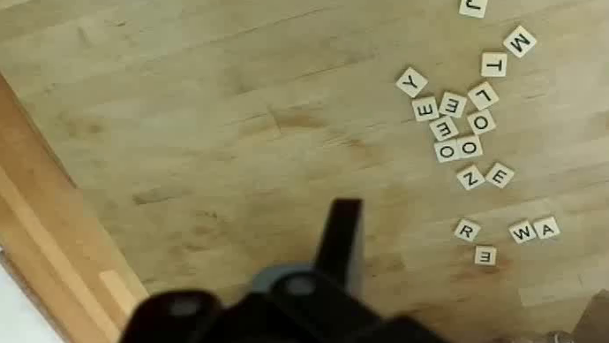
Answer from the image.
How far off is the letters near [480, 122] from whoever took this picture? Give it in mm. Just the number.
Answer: 502
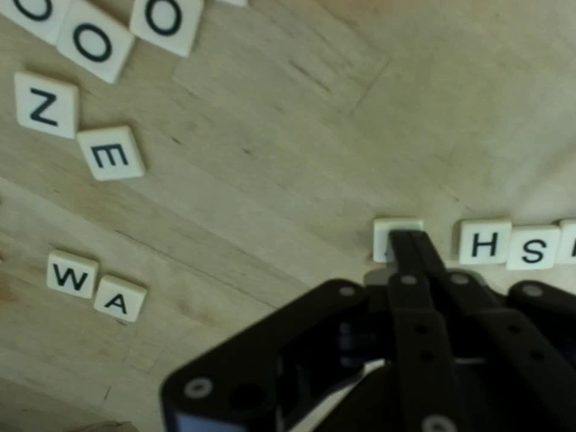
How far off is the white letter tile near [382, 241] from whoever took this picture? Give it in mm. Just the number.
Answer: 170
